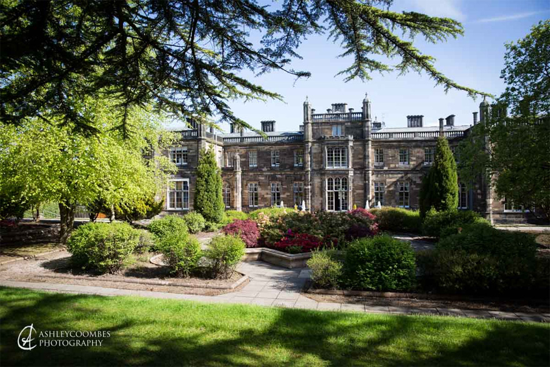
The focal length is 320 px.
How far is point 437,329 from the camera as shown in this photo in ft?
15.6

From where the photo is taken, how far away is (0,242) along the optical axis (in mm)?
14047

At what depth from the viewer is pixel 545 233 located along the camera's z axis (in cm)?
1647

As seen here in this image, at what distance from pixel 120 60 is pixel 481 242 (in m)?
8.25

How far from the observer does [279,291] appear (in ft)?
24.7

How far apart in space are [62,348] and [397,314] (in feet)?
16.7

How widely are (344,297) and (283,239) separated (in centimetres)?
490

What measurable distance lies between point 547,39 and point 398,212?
12.2 metres

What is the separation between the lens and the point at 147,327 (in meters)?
4.74

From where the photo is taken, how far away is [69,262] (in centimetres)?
986

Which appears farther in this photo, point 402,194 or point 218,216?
point 402,194

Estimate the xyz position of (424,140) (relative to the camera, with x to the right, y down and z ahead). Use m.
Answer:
(14.42, -4.09, 30.42)

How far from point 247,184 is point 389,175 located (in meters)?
14.5

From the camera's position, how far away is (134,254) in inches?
443

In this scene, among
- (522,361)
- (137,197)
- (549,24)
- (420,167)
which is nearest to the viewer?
(522,361)

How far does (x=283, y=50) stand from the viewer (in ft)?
16.2

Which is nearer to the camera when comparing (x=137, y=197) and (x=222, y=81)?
(x=222, y=81)

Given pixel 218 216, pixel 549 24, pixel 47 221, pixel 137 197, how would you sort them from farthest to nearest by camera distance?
pixel 47 221
pixel 218 216
pixel 137 197
pixel 549 24

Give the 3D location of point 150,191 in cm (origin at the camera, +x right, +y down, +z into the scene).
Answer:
(-672, 44, 1711)

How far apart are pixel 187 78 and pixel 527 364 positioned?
6325 millimetres

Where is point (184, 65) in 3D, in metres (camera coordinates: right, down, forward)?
(-1.55, -2.02, 5.40)

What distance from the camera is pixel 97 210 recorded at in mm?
17578

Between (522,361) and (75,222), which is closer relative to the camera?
(522,361)
